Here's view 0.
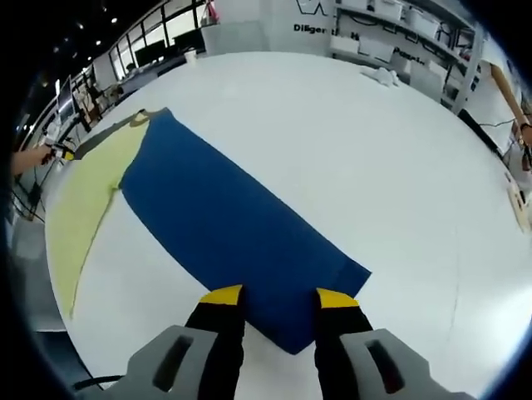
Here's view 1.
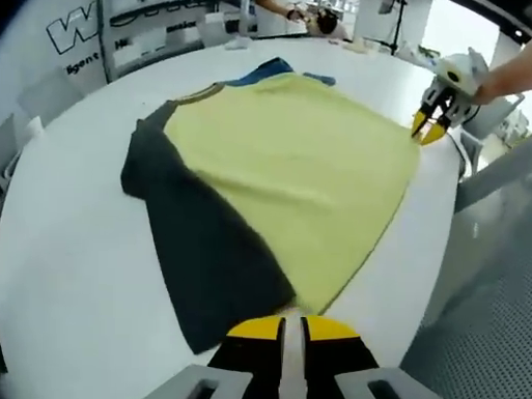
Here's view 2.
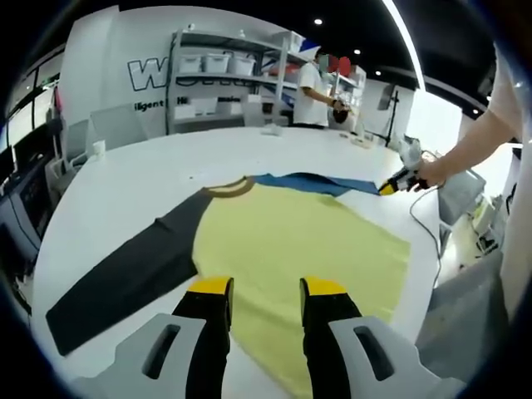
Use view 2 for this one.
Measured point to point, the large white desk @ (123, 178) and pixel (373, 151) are 1462 millimetres apart.
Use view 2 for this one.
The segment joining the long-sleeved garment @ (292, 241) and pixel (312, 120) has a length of 1502 millimetres.
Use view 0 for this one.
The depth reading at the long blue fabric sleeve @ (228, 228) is 147 millimetres.
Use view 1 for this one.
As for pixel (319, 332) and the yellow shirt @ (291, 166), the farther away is the yellow shirt @ (291, 166).
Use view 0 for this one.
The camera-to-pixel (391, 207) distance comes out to 157 millimetres.
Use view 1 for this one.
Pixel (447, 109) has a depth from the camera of 261 millimetres.
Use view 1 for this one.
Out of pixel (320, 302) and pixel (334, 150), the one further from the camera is pixel (334, 150).
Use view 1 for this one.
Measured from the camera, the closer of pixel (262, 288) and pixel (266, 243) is pixel (262, 288).
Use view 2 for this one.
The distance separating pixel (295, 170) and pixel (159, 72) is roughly 2472 millimetres.
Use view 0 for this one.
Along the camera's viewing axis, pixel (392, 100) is 323 millimetres out.
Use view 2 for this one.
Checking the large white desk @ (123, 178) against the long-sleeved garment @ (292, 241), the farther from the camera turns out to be the large white desk.
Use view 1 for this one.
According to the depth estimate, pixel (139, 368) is 109 millimetres from the camera.
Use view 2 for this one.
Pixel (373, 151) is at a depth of 1138 millimetres.
